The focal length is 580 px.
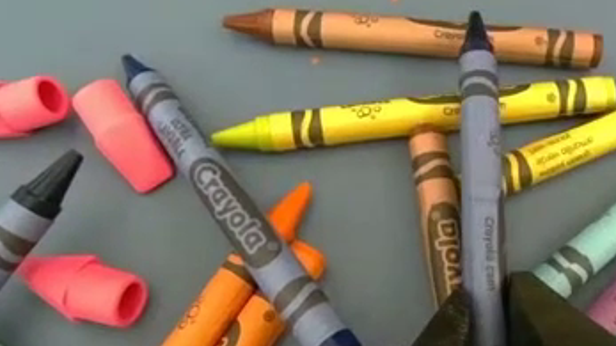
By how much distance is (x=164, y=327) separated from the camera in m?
0.118

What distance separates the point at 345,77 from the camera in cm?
14.0

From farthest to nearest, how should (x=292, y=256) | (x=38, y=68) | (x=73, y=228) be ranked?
(x=38, y=68), (x=73, y=228), (x=292, y=256)

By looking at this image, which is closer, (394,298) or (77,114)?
(394,298)

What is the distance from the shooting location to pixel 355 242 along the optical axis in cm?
12.1

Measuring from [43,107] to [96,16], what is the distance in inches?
1.31

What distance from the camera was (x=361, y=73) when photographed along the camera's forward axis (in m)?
0.140

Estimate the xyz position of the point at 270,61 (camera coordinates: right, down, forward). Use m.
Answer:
(-0.008, -0.027, 0.145)

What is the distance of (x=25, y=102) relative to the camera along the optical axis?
0.135m

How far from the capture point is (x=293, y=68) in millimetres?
143

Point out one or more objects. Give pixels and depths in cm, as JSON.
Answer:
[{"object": "brown crayon", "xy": [414, 36], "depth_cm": 13.7}, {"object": "yellow crayon", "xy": [423, 116], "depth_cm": 12.6}]

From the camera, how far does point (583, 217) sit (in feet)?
0.385

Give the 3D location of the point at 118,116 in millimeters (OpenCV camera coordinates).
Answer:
(-39, -12, 131)

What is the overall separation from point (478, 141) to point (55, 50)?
0.106m

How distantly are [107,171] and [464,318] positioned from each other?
89 millimetres

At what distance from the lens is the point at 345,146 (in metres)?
0.132

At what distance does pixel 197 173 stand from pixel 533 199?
0.071 m

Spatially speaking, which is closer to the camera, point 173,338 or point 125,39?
point 173,338
